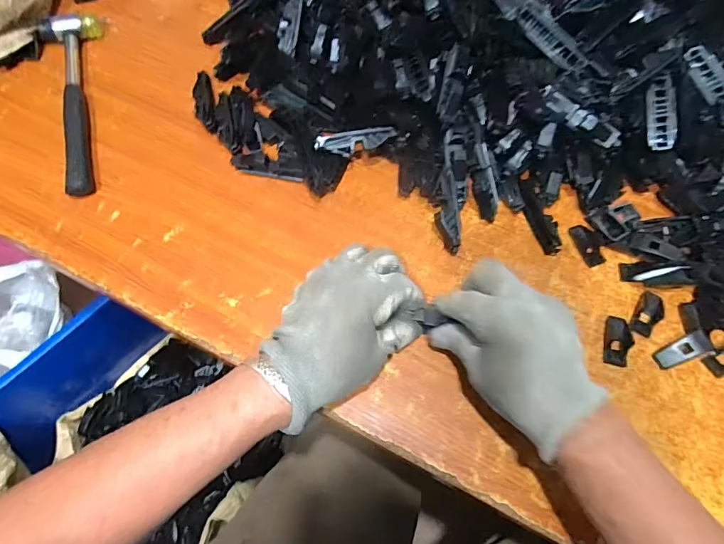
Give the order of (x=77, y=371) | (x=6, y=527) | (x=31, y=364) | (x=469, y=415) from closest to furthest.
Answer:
1. (x=6, y=527)
2. (x=469, y=415)
3. (x=31, y=364)
4. (x=77, y=371)

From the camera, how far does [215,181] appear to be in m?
0.42

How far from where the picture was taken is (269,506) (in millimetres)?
404

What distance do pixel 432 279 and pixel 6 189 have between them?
1.333 ft

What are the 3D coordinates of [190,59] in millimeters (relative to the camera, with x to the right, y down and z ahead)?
(-194, -241, 499)

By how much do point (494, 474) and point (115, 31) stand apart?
0.61 metres

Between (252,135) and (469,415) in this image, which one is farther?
(252,135)

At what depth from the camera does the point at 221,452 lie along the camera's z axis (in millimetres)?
276

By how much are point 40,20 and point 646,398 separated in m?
0.71

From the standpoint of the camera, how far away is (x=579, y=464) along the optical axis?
264mm

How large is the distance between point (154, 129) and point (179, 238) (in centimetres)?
13.6

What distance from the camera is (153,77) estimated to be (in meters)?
0.48

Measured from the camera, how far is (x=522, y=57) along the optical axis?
0.40 metres

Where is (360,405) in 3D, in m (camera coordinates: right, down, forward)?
(-0.001, 0.103, 0.341)

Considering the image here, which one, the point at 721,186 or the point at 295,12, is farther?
the point at 295,12

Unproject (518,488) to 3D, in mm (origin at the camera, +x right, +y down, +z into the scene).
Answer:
(114, 156, 318)

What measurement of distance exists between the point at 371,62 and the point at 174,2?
0.30 m

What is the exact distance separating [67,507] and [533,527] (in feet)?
0.98

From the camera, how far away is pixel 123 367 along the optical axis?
2.704ft

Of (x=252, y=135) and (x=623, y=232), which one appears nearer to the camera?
(x=623, y=232)

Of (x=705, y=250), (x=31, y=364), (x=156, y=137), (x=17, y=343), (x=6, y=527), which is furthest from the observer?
(x=17, y=343)

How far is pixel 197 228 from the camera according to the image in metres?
0.40

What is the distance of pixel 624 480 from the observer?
0.25 metres
